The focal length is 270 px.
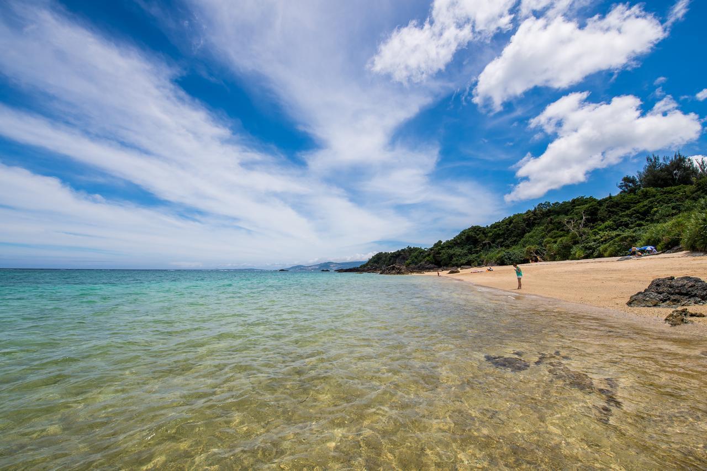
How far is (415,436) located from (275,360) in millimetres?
3598

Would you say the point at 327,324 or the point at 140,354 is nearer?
the point at 140,354

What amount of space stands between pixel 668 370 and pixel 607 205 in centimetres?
5622

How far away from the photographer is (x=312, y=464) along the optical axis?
2754 millimetres

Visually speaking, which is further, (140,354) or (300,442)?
(140,354)

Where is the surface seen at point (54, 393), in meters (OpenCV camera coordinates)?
(-4.74, 2.51, 4.34)

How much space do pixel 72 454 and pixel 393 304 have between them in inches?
493

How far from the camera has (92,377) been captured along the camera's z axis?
4922 mm

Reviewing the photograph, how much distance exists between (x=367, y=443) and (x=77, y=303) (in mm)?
18706

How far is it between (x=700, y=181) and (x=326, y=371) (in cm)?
5601

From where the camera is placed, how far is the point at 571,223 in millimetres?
44531

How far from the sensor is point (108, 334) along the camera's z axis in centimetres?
789

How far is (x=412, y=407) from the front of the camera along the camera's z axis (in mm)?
3861

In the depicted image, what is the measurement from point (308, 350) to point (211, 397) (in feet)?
8.20

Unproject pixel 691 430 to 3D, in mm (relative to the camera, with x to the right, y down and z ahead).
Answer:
(3811, 2202, 3080)

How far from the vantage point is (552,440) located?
9.96 ft

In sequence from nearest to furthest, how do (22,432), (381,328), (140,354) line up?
(22,432) < (140,354) < (381,328)

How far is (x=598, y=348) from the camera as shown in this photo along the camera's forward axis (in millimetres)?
6012

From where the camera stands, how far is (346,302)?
15195 mm

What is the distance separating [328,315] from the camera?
11.0 meters

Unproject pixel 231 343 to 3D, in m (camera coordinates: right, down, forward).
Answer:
(-3.16, 2.79, 7.09)

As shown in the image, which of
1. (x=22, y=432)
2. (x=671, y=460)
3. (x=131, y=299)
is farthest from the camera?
(x=131, y=299)

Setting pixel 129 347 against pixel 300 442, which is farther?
pixel 129 347
